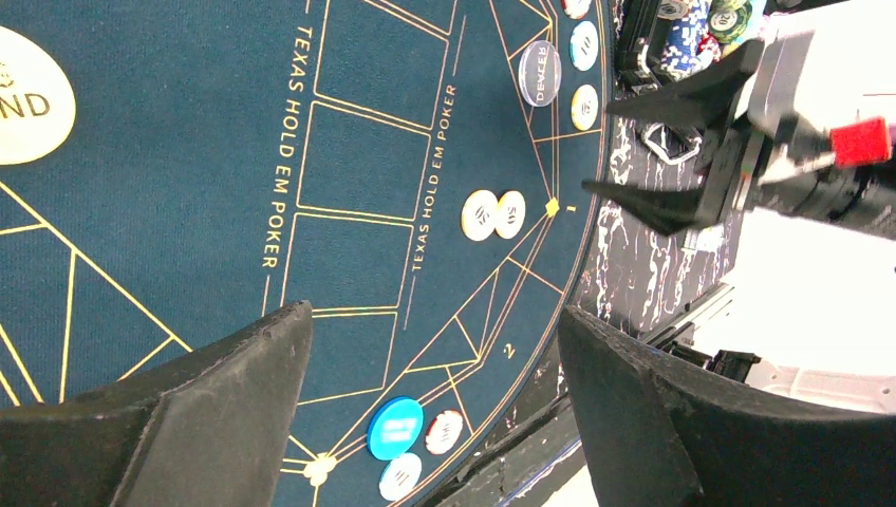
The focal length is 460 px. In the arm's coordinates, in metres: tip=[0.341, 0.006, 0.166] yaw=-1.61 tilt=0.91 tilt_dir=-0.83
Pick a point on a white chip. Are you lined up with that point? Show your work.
White chip: at (399, 477)
Going straight down, the gripper lands at: (260, 235)
Error right in the picture ≈ 0.091 m
Error up in the picture ≈ -0.218 m
Picture right, in the arm's axes = (cos(yaw), sin(yaw)) = (cos(-1.61), sin(-1.61)) = (-0.039, -0.999)
Picture up, in the arm's axes = (-sin(yaw), cos(yaw)) = (0.999, -0.039)
Move = error right × picture right + error up × picture up = 0.091 × (-0.039, -0.999) + (-0.218) × (0.999, -0.039) = (-0.221, -0.082) m
Target = tip + move = (0.341, 0.006) + (-0.221, -0.082) = (0.120, -0.076) m
Length of the move = √((-0.221)² + (-0.082)²) = 0.236 m
Lined up (within 0.02 m)? 0.236 ≥ 0.02, so no
